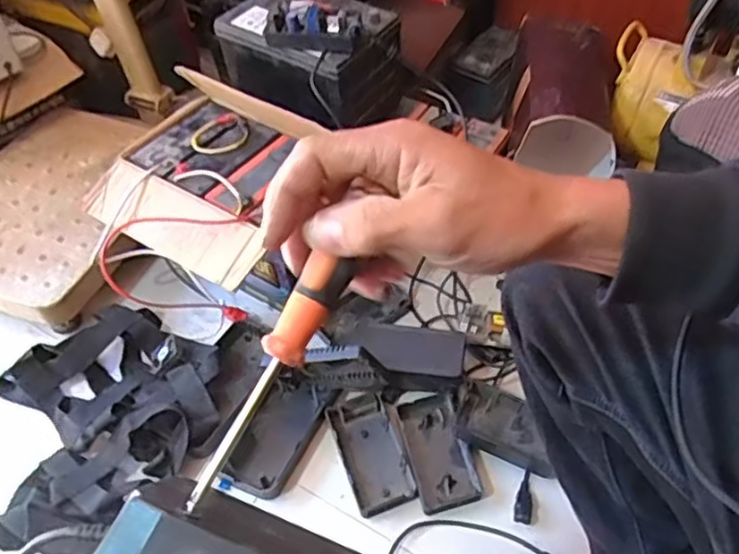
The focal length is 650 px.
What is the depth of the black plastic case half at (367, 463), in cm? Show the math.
Opposite edges: (351, 392), (388, 512)
Actual size ≈ 17.9 cm
Apparent size = √((388 - 351)² + (512 - 392)²) = 126 px
Distance from the camera = focal length × actual size / apparent size = 650 × 17.9 / 126 = 92.3 cm
